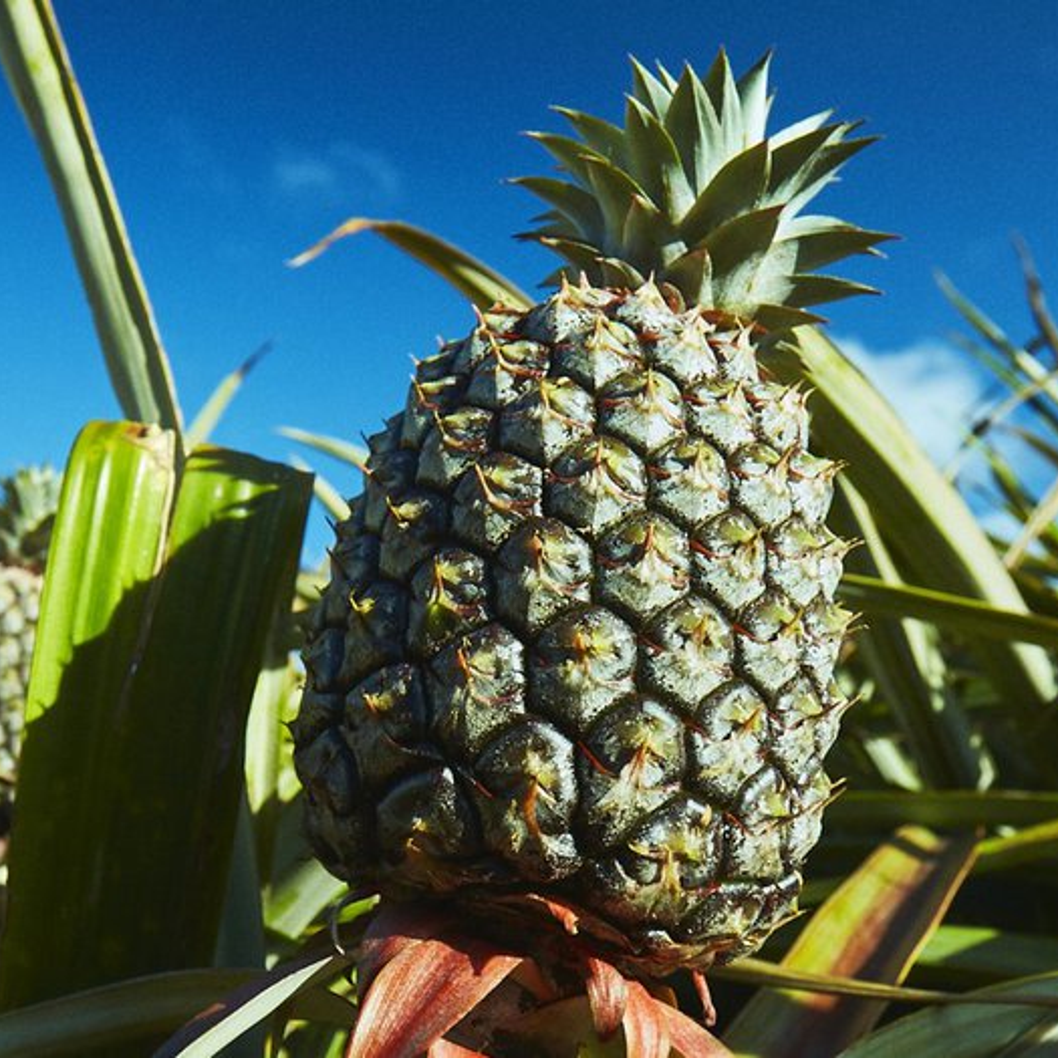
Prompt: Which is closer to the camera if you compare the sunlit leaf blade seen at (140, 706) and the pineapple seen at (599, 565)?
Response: The pineapple is closest.

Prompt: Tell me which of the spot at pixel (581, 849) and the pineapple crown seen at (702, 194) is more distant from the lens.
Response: I think the pineapple crown seen at (702, 194).

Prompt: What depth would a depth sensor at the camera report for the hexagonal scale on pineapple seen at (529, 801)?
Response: About 35.0 centimeters from the camera.

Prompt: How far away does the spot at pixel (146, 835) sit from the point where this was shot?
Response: I'd estimate 43.5 centimeters.

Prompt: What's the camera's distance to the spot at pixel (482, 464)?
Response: I'd say 37.4 centimeters.

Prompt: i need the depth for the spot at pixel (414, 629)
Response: Approximately 36.7 centimeters.

